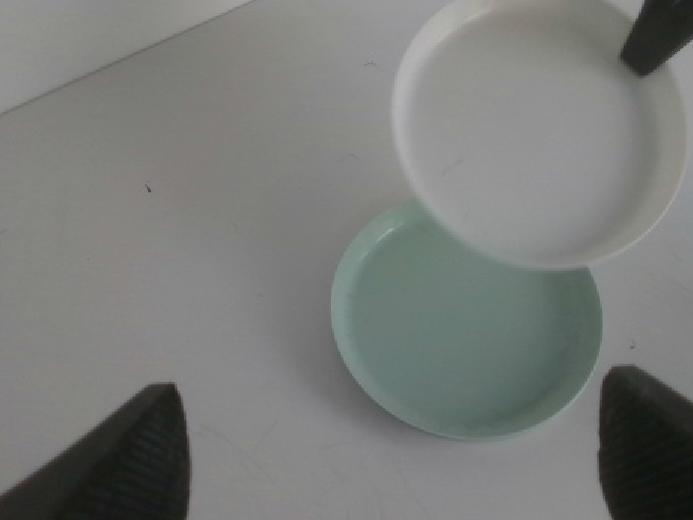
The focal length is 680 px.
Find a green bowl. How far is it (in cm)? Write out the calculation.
Position in the image: (460, 340)
Opposite edges: (334, 283), (585, 381)
Apparent size = √((585 - 334)² + (381 - 283)²) = 269 px
Physical size ≈ 18.4 cm
Depth = focal length × physical size / apparent size = 680 × 18.4 / 269 = 46.5 cm
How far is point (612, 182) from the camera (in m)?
0.404
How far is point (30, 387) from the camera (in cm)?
45.9
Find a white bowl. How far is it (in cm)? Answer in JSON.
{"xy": [535, 123], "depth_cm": 41.3}
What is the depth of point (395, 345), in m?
0.483
